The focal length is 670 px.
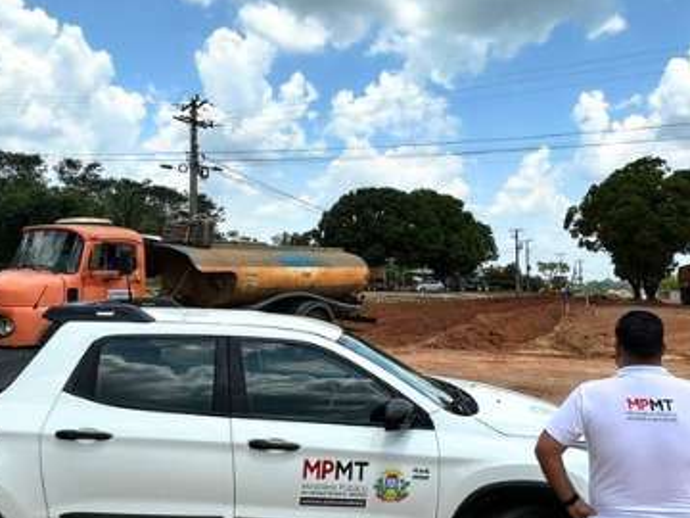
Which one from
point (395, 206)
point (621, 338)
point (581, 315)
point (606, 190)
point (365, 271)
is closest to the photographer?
point (621, 338)

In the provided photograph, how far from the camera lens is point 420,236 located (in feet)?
242

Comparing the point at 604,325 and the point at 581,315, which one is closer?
the point at 604,325

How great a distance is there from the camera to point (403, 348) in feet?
54.1

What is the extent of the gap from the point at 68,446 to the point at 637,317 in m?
2.41

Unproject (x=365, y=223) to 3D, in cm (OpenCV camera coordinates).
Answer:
(238, -371, 7479)

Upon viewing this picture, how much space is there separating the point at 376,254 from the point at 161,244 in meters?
60.5

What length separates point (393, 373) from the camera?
3469mm

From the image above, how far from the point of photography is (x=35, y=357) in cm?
320

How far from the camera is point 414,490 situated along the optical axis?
3.09 metres

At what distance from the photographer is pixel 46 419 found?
9.80 ft

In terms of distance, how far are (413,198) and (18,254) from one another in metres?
67.0

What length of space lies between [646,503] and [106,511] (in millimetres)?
2234

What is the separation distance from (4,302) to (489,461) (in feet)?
26.6

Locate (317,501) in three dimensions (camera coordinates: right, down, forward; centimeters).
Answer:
(-13, 113, 305)

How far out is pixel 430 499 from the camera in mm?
3092

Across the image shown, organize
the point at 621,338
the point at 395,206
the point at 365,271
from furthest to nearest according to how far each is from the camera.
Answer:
the point at 395,206 > the point at 365,271 > the point at 621,338

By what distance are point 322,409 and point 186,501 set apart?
29.3 inches

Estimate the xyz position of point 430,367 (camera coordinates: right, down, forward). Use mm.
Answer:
(1679, 2134, 12846)

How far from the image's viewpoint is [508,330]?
20.6 m

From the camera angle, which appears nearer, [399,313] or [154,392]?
[154,392]

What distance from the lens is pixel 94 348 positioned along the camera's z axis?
10.6 ft
